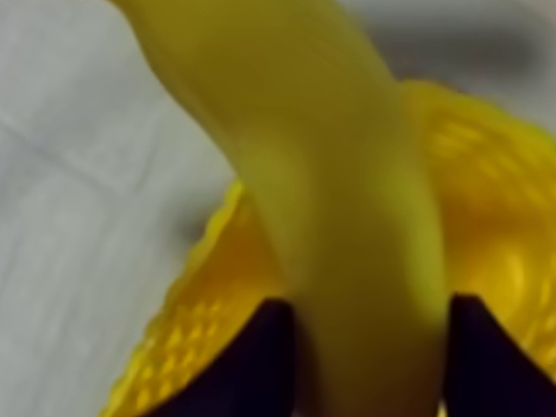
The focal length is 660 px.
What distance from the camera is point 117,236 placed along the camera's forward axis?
32.3cm

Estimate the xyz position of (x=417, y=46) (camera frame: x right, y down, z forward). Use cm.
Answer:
(7.0, -8.3, 32.5)

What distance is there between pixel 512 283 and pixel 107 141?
8.45 inches

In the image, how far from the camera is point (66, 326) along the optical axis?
1.058 feet

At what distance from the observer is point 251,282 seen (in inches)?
8.76

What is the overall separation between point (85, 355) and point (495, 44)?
26.7cm

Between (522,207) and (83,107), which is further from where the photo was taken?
(83,107)

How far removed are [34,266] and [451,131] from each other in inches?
8.52

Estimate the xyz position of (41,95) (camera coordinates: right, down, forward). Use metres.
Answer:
(-0.124, -0.057, 0.324)

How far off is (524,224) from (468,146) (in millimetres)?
74

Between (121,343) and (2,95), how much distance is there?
0.142 meters

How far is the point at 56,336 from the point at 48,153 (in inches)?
3.63

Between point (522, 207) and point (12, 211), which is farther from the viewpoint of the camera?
point (12, 211)

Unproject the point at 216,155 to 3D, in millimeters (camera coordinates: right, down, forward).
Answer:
(-31, -26, 324)

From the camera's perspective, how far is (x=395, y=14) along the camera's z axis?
325mm

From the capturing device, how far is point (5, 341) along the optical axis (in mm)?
322

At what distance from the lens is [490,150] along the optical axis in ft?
0.782

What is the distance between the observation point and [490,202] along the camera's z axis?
29.0 centimetres

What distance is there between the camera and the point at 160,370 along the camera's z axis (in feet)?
0.721

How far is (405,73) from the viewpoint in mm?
325
